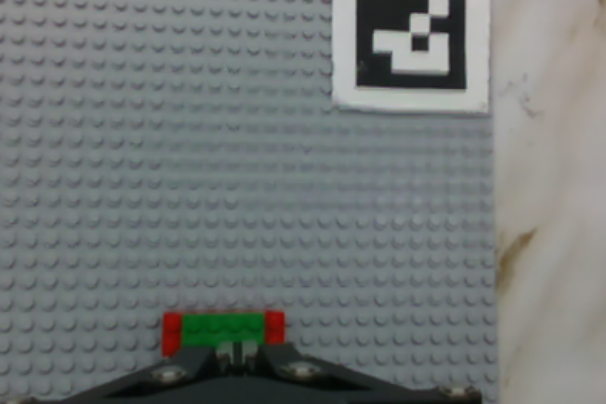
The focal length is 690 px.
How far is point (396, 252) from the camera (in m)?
0.296
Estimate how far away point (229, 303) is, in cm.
28.1
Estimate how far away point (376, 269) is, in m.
0.294
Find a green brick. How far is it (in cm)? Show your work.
Location: (209, 329)
Edges: (181, 330), (263, 328)
Apparent size = √((263 − 181)² + (330 − 328)²) = 82 px
Physical size ≈ 3.2 cm
Depth = focal length × physical size / apparent size = 690 × 3.2 / 82 = 26.9 cm
